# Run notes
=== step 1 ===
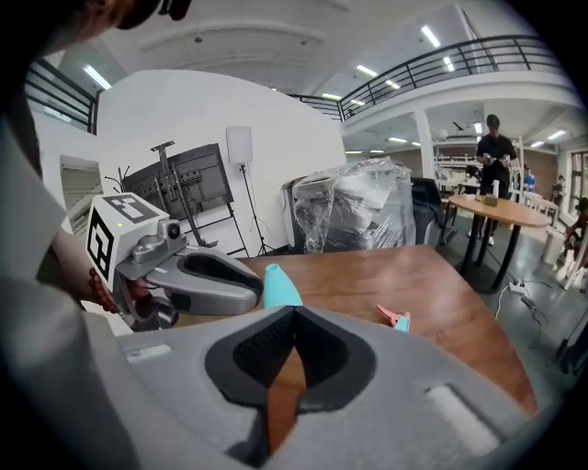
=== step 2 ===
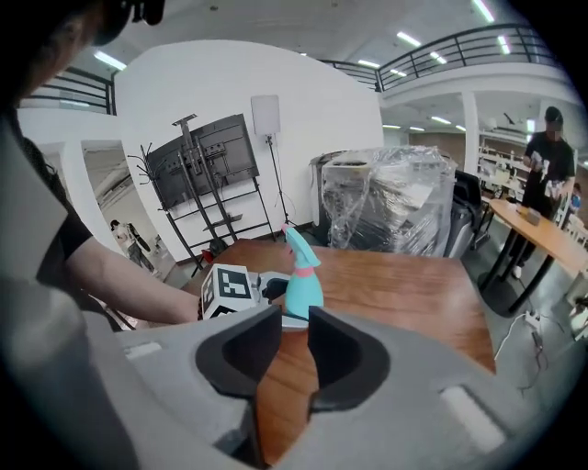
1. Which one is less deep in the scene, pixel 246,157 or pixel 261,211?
Pixel 246,157.
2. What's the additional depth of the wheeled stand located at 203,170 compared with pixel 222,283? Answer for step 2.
About 95.7 cm.
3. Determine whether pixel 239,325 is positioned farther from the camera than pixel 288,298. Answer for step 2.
Nope.
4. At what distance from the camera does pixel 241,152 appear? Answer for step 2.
About 123.1 cm.
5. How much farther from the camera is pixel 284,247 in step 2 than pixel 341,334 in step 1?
53.1 cm.
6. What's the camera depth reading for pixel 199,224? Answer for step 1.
About 138.1 cm.
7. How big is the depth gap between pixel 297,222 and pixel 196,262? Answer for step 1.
About 70.7 cm.
